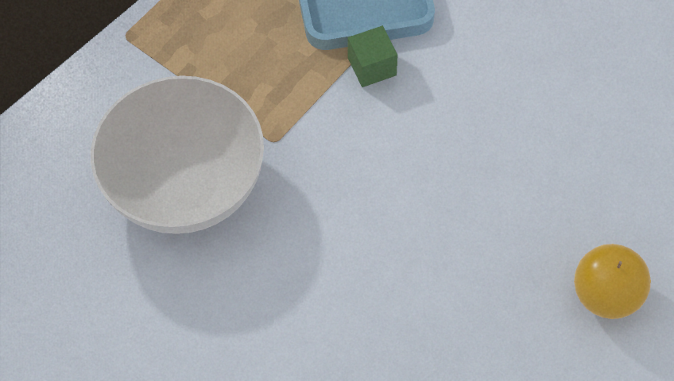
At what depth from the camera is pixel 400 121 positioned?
1.296 metres

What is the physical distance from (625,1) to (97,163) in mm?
572

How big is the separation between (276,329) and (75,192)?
245 millimetres

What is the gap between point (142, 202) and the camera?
1247 mm

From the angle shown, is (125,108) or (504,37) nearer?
(125,108)

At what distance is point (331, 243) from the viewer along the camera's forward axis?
48.64 inches

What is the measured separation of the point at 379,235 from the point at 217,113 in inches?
7.77

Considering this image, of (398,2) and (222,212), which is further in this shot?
(398,2)

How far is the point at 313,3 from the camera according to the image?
1.358 meters

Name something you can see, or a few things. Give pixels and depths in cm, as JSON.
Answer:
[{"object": "cube", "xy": [372, 56], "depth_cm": 128.5}]

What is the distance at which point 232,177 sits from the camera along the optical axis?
125.9 cm

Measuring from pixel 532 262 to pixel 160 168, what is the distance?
0.370m

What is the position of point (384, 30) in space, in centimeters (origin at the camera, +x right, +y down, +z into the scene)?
(4.7, -16.0, 129.9)

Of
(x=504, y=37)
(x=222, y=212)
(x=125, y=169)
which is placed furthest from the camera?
(x=504, y=37)

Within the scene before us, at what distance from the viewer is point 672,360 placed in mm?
1177

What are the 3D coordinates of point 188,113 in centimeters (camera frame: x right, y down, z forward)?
(-14.5, -7.5, 127.3)

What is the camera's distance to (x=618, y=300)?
1.149 metres

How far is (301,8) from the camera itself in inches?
52.76
